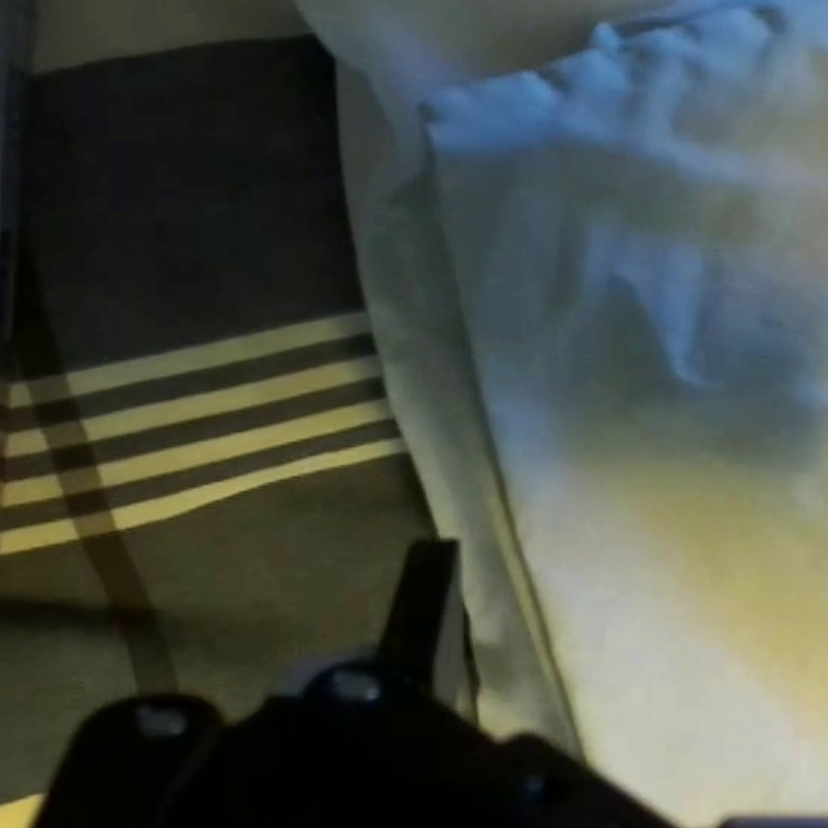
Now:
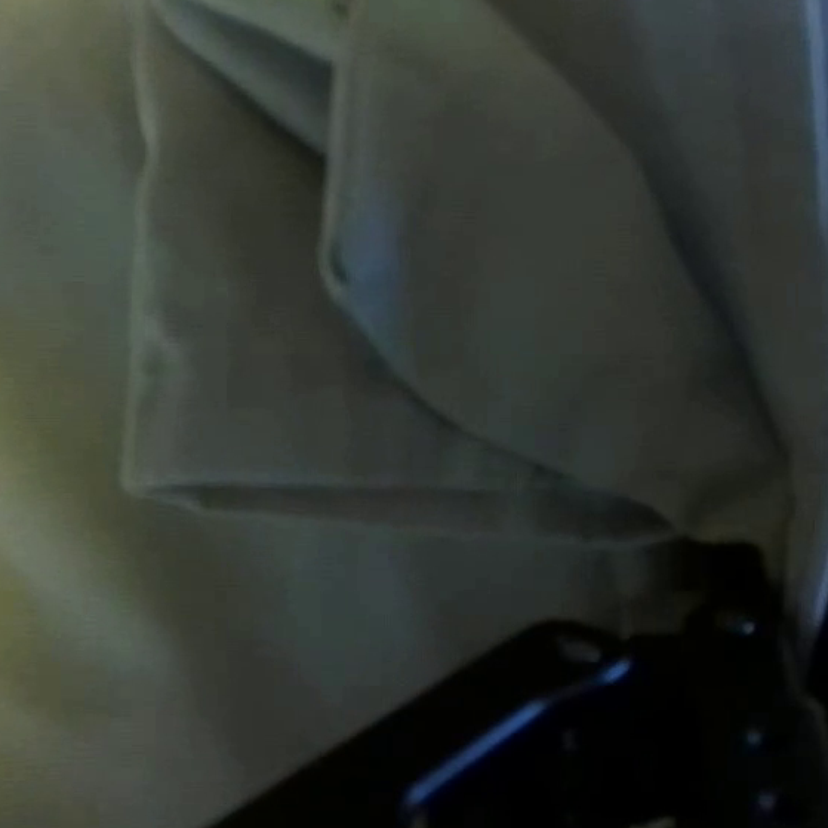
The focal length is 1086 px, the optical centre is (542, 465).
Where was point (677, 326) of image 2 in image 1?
out of view
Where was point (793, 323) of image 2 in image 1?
out of view
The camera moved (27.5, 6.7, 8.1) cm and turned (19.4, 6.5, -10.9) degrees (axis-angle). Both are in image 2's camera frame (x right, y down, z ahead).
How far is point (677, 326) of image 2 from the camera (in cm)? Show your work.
Same point in image 1: out of view, so can't triangulate
Estimated depth ≈ 14.6 cm
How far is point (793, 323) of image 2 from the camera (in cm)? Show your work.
Same point in image 1: out of view, so can't triangulate
Estimated depth ≈ 13.1 cm
